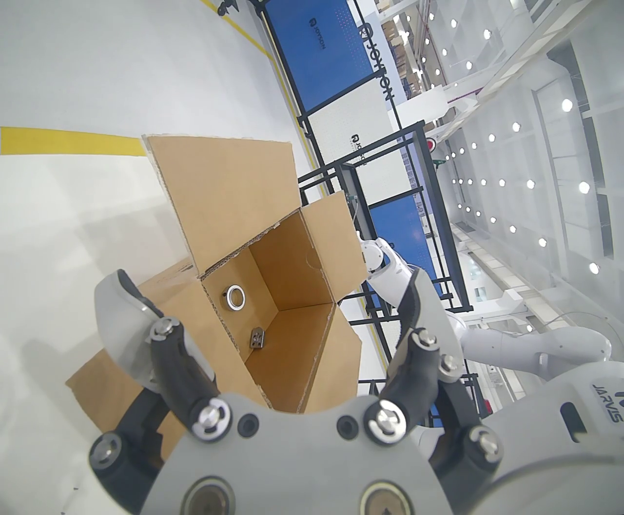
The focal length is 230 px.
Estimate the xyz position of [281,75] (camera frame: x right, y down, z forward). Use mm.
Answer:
(-221, -2438, 2962)

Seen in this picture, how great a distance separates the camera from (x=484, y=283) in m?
5.158

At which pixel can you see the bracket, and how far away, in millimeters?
(256, 336), 473 millimeters

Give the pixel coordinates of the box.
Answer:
(230,195)

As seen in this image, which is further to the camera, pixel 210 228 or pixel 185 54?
pixel 185 54

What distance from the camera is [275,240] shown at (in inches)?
20.53

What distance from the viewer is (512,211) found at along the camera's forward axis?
4565mm

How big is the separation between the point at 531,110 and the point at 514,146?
2.254 feet

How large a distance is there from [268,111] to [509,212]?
5.268 metres

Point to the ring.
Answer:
[234, 296]

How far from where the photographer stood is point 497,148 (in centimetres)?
442.8

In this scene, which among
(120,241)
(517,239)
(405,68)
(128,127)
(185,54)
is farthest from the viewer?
(517,239)

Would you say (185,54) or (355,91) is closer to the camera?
(185,54)

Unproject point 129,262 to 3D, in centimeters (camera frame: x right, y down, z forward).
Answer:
(-23.3, 0.1, 31.4)

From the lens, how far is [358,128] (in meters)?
2.803

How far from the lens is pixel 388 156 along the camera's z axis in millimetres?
2708

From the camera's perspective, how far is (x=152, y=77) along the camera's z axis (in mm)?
1218

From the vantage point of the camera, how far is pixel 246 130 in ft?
6.321

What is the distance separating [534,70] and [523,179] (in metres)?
1.794

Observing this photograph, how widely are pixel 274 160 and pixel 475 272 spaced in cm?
651.3
